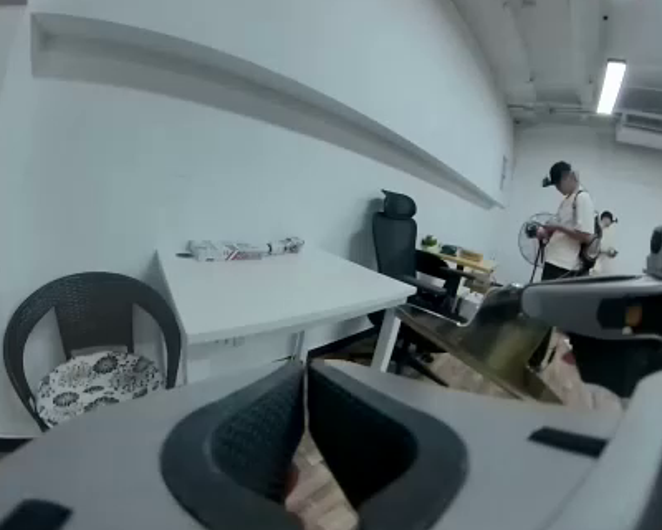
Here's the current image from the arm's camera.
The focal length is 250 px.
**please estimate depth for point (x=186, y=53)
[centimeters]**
Estimated at 60.3 centimeters.

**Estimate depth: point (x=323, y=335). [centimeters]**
163.4 centimeters from the camera.

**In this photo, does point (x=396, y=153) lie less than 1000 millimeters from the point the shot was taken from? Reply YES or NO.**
NO

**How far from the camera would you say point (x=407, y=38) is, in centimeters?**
126.0 centimeters.

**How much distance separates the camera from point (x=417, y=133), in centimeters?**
The depth is 155.7 centimeters.

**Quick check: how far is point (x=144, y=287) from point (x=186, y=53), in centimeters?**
87.9 centimeters or so.

